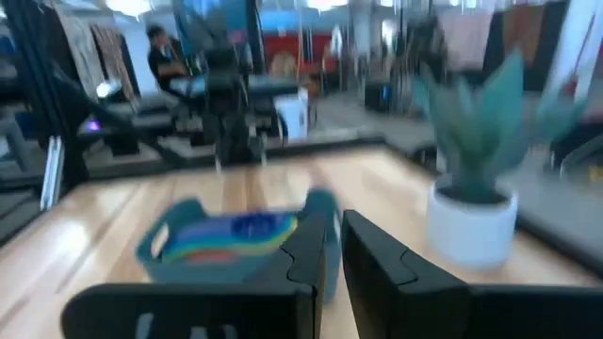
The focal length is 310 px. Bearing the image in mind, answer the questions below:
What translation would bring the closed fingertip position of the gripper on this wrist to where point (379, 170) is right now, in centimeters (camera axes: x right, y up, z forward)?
(14.8, 1.9, 55.1)

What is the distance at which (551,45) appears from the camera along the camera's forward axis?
11.465ft

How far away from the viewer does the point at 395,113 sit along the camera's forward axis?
180.28 inches

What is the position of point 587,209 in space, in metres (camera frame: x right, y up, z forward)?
(1.983, -0.270, 2.133)

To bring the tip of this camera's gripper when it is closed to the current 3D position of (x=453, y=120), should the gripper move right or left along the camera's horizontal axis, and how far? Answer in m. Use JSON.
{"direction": "right", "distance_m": 0.145}

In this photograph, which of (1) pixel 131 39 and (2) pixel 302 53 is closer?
(1) pixel 131 39

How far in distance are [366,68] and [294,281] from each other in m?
4.931

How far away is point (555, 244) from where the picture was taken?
0.369 metres

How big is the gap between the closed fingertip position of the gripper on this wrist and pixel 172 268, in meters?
0.218

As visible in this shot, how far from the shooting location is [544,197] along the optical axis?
2340mm

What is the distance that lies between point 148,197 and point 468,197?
21.69 inches

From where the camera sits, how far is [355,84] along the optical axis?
473.8 centimetres

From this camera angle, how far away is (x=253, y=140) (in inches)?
29.95

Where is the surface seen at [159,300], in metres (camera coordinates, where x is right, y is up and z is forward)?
(-0.016, -0.014, 0.034)

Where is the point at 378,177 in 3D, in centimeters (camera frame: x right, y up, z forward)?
(14.9, -1.3, 62.7)

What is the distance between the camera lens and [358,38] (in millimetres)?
4556

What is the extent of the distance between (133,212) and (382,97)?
4.421 metres

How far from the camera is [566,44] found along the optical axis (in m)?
3.290

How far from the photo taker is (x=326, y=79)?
15.615ft

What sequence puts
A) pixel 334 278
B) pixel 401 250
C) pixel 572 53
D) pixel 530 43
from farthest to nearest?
1. pixel 530 43
2. pixel 572 53
3. pixel 334 278
4. pixel 401 250

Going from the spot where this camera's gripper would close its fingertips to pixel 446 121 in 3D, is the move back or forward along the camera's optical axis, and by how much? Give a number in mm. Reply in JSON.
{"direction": "forward", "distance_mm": 218}

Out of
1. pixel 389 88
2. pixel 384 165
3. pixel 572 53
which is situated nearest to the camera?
pixel 384 165

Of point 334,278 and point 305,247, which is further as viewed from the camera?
point 334,278

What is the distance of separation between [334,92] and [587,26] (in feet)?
9.831

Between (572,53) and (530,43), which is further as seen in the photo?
(530,43)

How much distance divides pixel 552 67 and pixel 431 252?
14.124 ft

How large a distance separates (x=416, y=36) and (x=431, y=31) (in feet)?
0.618
